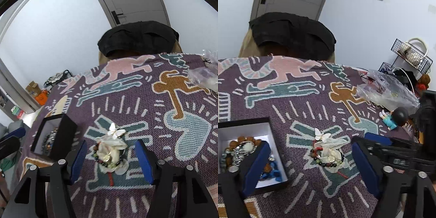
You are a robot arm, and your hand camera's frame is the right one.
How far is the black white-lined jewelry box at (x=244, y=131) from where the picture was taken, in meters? I'd say 0.195m.
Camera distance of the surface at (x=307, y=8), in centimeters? The camera is 132.2cm from the surface at (x=307, y=8).
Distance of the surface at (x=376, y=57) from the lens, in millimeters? 985mm.
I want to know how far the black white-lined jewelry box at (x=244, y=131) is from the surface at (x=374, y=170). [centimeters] Around 21.1cm, point to point.
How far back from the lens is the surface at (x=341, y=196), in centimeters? Estimated at 21.3cm.
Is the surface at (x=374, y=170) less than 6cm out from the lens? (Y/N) N
